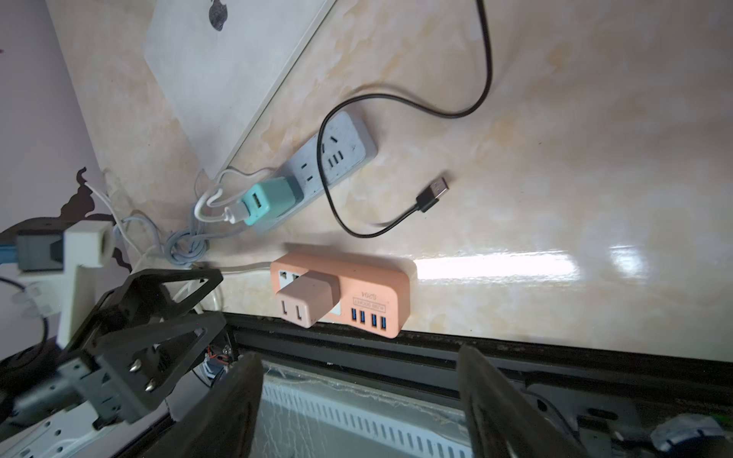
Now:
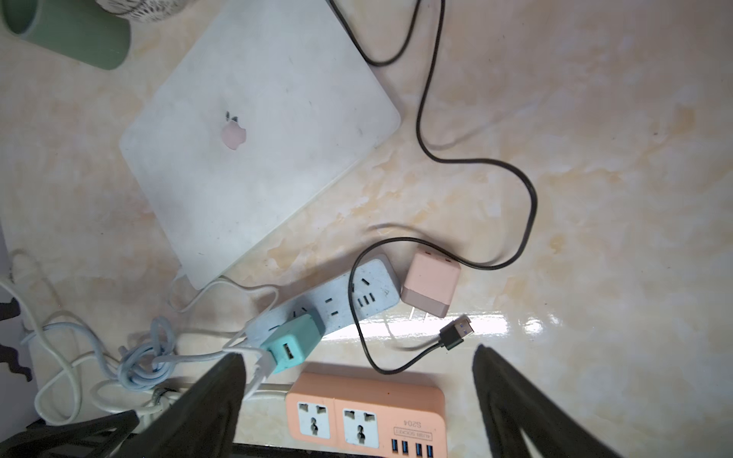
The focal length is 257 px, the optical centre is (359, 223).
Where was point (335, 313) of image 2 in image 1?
[310, 178]
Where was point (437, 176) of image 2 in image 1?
[410, 7]
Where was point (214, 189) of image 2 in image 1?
[211, 78]
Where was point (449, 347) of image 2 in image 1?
[424, 209]
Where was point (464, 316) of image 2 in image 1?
[441, 173]
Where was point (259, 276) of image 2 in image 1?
[257, 162]
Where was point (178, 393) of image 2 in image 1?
[211, 273]
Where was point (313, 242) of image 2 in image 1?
[295, 117]
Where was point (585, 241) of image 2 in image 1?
[598, 43]
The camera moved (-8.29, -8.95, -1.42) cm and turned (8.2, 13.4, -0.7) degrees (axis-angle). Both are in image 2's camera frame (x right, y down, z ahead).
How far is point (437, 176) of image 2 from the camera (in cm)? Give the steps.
Match in image 1: (410, 7)
Lens distortion: small, but non-square pixels can throw off triangulation
Estimated depth ≈ 24.4 cm
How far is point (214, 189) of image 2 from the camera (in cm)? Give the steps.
Match in image 1: (211, 78)
Lens distortion: small, but non-square pixels can throw off triangulation
Estimated depth ≈ 30.2 cm
